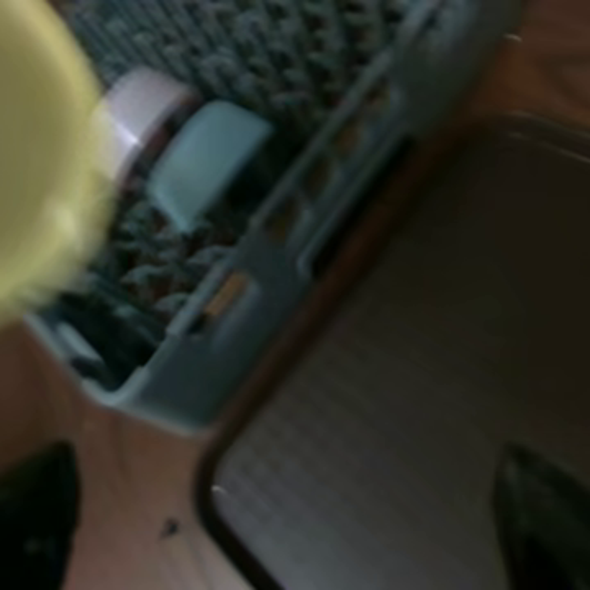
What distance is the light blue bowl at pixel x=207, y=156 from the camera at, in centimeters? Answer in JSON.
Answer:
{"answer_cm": 39.2}
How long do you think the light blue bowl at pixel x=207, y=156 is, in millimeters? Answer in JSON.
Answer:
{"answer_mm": 101}
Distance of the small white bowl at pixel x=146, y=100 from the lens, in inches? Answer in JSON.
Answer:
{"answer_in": 17.8}
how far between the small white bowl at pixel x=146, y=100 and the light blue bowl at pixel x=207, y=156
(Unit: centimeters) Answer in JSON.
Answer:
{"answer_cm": 10.5}
